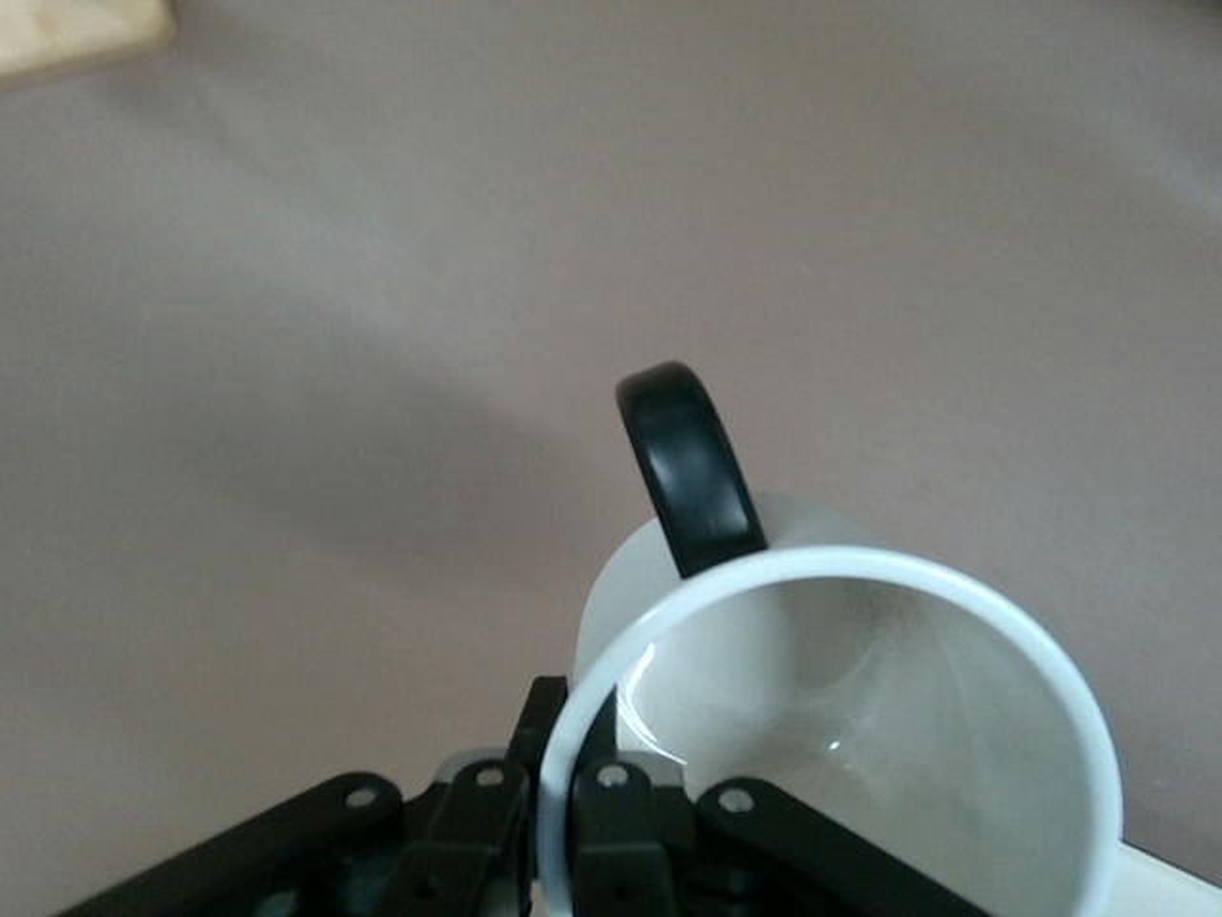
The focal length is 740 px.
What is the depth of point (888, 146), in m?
0.39
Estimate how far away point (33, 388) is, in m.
0.42
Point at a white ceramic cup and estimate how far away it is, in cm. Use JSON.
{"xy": [825, 663], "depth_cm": 18.0}
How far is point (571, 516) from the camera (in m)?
0.41
